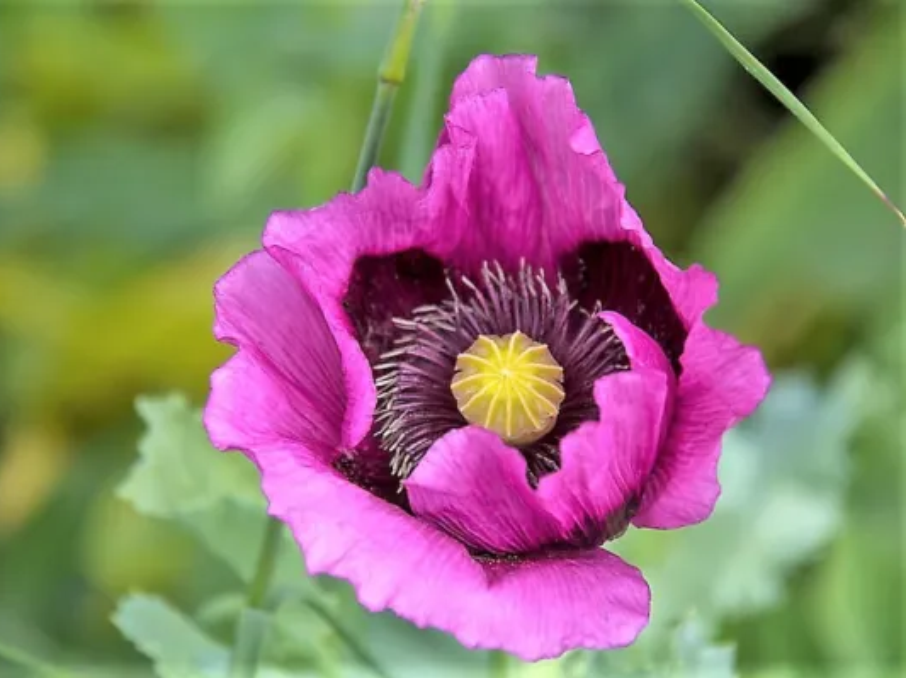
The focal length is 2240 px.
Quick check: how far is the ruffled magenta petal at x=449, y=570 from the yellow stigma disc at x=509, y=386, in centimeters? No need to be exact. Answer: 5 cm
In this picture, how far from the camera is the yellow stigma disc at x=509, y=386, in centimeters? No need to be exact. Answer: 32 cm
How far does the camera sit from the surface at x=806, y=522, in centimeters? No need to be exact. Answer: 45 cm
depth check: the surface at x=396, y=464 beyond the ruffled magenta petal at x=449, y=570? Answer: yes
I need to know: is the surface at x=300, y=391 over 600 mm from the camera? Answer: no
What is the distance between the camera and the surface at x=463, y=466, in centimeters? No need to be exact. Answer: 29 cm
